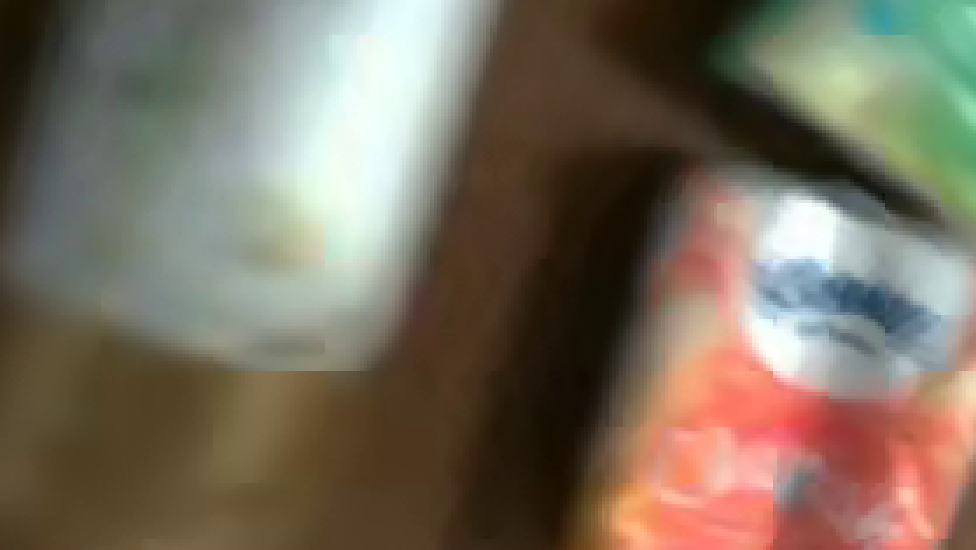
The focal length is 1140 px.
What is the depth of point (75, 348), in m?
0.174
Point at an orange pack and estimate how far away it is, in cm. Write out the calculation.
Pixel: (823, 359)
Endpoints: (621, 387), (956, 499)
Span in the image = sqrt((956 - 621)**2 + (499 - 387)**2) = 353 px
Actual span ~ 5.3 cm
Distance = focal length * actual span / span in the image = 1140 * 5.3 / 353 = 17.1 cm
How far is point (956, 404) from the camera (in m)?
0.164
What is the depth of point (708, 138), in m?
0.178
